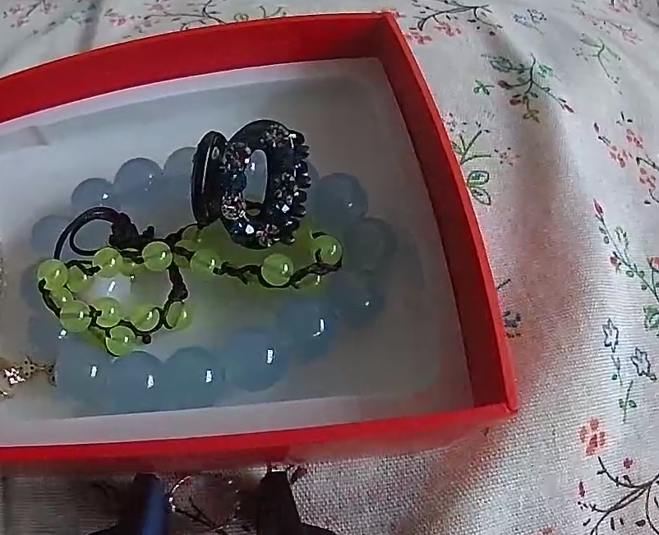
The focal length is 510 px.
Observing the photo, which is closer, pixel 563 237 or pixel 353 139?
pixel 353 139

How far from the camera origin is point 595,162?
0.170m

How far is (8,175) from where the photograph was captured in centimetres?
11.5

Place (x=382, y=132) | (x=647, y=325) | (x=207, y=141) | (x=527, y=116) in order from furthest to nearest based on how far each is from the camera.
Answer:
(x=527, y=116)
(x=647, y=325)
(x=382, y=132)
(x=207, y=141)

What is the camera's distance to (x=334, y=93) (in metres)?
0.115

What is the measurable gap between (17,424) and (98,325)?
0.028m

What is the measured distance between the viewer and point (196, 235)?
95 millimetres

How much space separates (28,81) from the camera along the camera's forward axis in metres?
0.105

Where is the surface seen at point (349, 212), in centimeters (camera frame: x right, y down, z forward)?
(0.4, -1.1, 10.1)

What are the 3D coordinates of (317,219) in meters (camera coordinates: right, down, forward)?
(-0.002, -0.009, 0.099)

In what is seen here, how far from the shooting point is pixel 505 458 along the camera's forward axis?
11.9 centimetres

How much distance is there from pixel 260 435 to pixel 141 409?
27 millimetres

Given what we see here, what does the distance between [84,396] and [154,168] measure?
0.051 m

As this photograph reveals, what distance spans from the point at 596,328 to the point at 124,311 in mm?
130

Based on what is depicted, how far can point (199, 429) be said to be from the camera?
0.079 m

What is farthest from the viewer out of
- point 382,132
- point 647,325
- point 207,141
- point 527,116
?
point 527,116

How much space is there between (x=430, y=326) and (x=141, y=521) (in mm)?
68

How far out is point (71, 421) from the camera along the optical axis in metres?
0.082

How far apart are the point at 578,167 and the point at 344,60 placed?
9.8 centimetres

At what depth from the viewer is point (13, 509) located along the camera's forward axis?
0.358 ft

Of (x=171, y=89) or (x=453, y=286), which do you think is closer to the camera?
(x=453, y=286)

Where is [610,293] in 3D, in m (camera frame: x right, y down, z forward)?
(0.091, 0.004, 0.145)

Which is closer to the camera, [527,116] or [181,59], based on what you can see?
[181,59]
